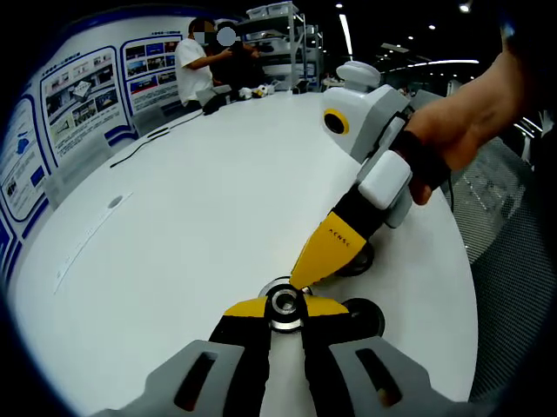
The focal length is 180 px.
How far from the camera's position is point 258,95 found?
3.603ft

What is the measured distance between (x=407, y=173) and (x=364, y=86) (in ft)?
0.306

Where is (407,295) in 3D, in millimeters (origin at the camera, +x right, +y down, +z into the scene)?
(116, 77, 129)

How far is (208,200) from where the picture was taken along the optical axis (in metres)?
0.248

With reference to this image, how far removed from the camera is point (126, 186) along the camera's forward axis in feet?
1.034

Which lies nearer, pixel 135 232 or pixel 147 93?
pixel 135 232

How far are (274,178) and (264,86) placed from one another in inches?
49.89

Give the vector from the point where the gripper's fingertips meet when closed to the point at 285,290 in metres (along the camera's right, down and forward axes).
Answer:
(-0.001, 0.000, 0.016)

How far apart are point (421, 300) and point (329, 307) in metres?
0.116

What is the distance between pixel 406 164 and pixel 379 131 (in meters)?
0.051

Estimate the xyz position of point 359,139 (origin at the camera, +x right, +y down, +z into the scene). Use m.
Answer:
(0.067, -0.064, 0.142)

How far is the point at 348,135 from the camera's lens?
0.147 meters

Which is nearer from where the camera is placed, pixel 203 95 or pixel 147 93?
pixel 203 95

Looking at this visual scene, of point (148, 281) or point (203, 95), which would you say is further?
point (203, 95)

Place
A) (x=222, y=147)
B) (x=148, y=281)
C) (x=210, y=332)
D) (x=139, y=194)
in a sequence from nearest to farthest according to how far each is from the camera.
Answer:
(x=210, y=332)
(x=148, y=281)
(x=139, y=194)
(x=222, y=147)

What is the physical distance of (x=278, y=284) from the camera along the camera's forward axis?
0.445ft

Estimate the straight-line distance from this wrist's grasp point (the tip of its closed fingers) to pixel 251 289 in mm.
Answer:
46

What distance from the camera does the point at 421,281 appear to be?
13.5 centimetres

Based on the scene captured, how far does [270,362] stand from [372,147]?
0.194 meters

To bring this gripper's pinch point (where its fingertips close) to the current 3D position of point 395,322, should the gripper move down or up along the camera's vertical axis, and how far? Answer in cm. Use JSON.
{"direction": "down", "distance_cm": 3.4}

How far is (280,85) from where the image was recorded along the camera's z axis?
132.4cm

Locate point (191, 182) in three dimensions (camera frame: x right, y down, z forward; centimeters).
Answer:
(-15.6, -5.4, 29.0)

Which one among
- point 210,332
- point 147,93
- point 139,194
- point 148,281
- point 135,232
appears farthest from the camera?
point 147,93

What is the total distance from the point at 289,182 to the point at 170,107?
2464 millimetres

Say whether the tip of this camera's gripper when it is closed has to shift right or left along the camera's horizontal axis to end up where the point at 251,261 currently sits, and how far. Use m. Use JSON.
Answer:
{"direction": "left", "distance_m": 0.033}

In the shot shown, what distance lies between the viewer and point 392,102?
104 millimetres

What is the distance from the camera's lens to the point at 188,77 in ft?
3.424
